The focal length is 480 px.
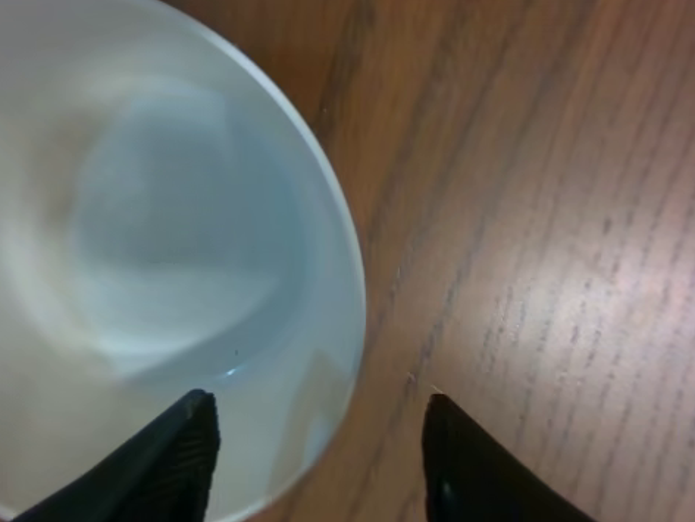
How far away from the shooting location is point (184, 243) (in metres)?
0.137

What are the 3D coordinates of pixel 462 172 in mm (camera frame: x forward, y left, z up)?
(128, -30, 23)

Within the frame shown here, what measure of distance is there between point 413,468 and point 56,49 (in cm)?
15.4

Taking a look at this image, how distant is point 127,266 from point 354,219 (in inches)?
2.77

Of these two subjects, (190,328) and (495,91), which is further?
(190,328)

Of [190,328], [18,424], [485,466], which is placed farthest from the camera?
[190,328]

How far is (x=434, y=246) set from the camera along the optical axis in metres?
0.133

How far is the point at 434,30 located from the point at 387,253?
58 mm

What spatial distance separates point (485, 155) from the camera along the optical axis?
0.127m

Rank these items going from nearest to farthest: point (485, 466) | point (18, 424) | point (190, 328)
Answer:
point (485, 466), point (18, 424), point (190, 328)

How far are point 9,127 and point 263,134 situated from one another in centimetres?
6.6

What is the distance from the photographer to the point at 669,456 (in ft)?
0.483

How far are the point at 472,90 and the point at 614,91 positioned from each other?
1.36 inches

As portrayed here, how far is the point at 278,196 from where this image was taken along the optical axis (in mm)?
132

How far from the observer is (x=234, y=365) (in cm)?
14.6

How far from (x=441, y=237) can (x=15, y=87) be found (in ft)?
0.380

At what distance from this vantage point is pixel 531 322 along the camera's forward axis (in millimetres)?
138

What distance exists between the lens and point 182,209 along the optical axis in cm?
13.4

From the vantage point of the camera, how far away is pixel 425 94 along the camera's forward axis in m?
0.123

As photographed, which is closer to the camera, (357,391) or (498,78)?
(498,78)

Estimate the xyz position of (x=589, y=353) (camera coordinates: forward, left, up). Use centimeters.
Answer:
(14.0, -6.9, -2.6)

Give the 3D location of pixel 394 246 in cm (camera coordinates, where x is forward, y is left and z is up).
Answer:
(13.4, -1.3, 0.4)
